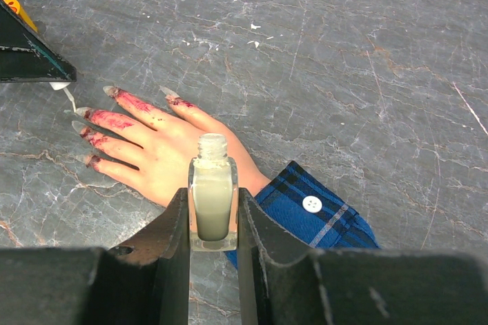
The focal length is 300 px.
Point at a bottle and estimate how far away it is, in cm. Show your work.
Position in the image: (212, 176)
Endpoints: (212, 133), (212, 250)
Size in the image = 250 - 133 = 117 px
True size ≈ 5.1 cm
Distance from the camera = focal length · true size / size in the image = 300 · 5.1 / 117 = 13.1 cm
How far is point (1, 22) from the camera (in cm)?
20.9
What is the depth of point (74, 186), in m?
0.252
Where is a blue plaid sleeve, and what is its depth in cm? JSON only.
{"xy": [330, 228], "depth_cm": 18.7}
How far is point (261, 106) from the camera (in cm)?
28.4
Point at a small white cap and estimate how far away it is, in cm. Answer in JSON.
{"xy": [58, 86], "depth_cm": 25.6}
